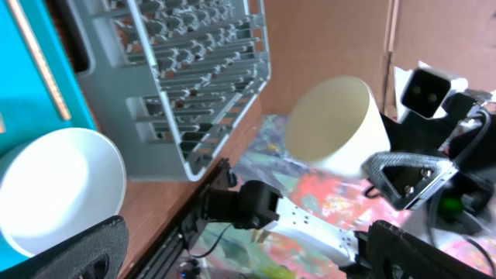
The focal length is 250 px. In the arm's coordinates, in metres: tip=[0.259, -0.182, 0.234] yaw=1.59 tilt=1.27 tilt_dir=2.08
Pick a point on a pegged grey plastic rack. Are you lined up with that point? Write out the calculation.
Pegged grey plastic rack: at (163, 119)
Spot straight below the gripper: left of the image
Gap right in the image ≈ 0.153 m
Gap up in the image ≈ 0.060 m
Image right, in the arm's axes = (cos(yaw), sin(yaw)) = (cos(1.59), sin(1.59)) = (-0.019, 1.000)
Image up, in the arm's axes = (-sin(yaw), cos(yaw)) = (-1.000, -0.019)
Move = gap right * image right + gap up * image up = 0.153 * (-0.019, 1.000) + 0.060 * (-1.000, -0.019) = (-0.063, 0.152) m
New position = tip + move = (0.259, -0.182) + (-0.063, 0.152) = (0.196, -0.030) m
Distance to move = sqrt((-0.063)^2 + 0.152^2) = 0.165 m
Lined up (within 0.02 m)? 0.165 >= 0.02, so no
